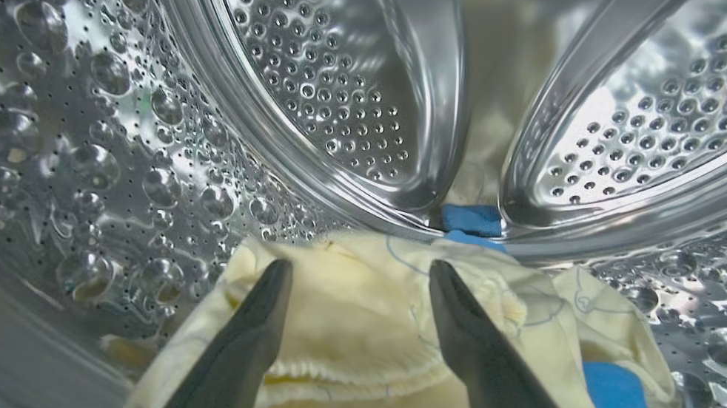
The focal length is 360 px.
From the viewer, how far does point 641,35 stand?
0.225 meters

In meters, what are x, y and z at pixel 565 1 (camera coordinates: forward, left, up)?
(0.218, -0.121, 0.122)

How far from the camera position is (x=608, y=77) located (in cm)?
24.4

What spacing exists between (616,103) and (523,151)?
0.068 m

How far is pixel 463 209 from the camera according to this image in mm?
315

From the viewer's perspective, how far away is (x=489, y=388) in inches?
2.59

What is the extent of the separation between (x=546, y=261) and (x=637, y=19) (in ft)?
0.588

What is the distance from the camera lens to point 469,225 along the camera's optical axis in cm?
31.0

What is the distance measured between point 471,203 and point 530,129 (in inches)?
3.06

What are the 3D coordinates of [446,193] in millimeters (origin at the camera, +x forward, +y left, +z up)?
(313, -71, 8)

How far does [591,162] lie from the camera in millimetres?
276

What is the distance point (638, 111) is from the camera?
9.84 inches

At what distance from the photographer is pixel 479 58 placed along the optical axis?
252 millimetres

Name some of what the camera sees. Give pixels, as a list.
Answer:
- perforated steel drum (71,168)
- clothes (346,330)
